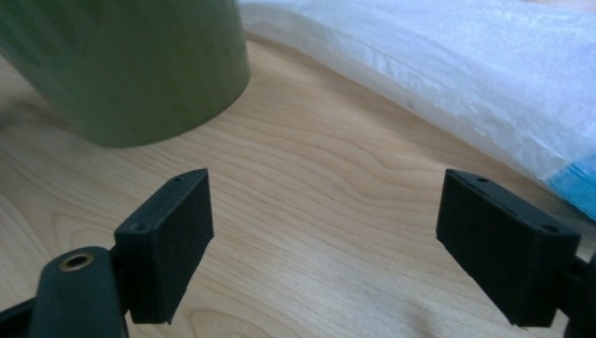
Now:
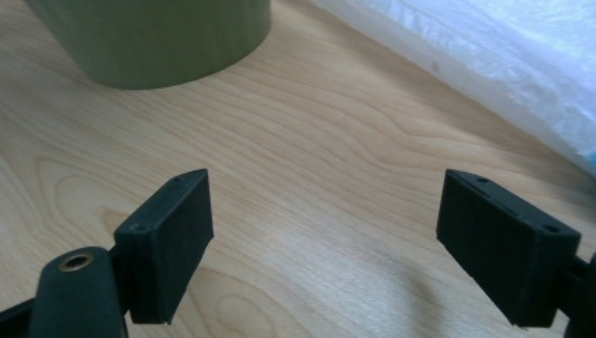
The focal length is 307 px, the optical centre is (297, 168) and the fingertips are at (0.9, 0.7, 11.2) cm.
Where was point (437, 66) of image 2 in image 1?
[412, 104]
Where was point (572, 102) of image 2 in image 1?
[527, 132]
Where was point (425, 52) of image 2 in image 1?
[399, 92]
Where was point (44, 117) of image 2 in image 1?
[59, 176]
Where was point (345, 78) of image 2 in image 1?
[329, 119]
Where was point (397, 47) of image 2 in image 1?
[376, 88]
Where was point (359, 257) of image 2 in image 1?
[347, 288]
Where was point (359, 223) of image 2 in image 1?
[346, 257]
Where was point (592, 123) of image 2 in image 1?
[546, 150]
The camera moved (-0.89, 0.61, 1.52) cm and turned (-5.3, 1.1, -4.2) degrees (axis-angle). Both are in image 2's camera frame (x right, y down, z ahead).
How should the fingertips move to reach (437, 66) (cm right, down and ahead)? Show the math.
In image 1: (412, 104)
Lens distortion: small
Corrected for the turn = (412, 104) rotated by (5.3, -1.1, 4.2) degrees = (413, 83)
Parallax in x = 413 − 437 = -24 px
Pixels from centre = 413 − 297 = 116 px
Depth = (focal length × move right − pixels from centre × move ahead) / parallax = (307 × (-0.89) − 116 × 1.52) / (-24) = (-273.23 − 176.32) / (-24) = -449.55 / (-24) = 18.7 cm
Right of the camera = (x − centre x) × depth / focal length = (437 − 297) × 18.7 / 307 = 8.5 cm
Down from the camera = (y − centre y) × depth / focal length = (66 − 168) × 18.7 / 307 = -6.2 cm
Offset = (right, down, depth) − fingertips = (8.5, -6.2, 18.7) − (0.9, 0.7, 11.2) = (7.6, -6.9, 7.5) cm
If I closed now, would that point be between the fingertips? no
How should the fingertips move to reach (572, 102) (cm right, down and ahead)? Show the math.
In image 1: (527, 132)
Lens distortion: small
Corrected for the turn = (527, 132) rotated by (5.3, -1.1, 4.2) degrees = (524, 120)
Parallax in x = 524 − 572 = -48 px
Pixels from centre = 524 − 297 = 227 px
Depth = (focal length × move right − pixels from centre × move ahead) / parallax = (307 × (-0.89) − 227 × 1.52) / (-48) = (-273.23 − 345.04) / (-48) = -618.27 / (-48) = 12.9 cm
Right of the camera = (x − centre x) × depth / focal length = (572 − 297) × 12.9 / 307 = 11.6 cm
Down from the camera = (y − centre y) × depth / focal length = (102 − 168) × 12.9 / 307 = -2.8 cm
Offset = (right, down, depth) − fingertips = (11.6, -2.8, 12.9) − (0.9, 0.7, 11.2) = (10.7, -3.5, 1.7) cm
If I closed now, would that point be between the fingertips? no
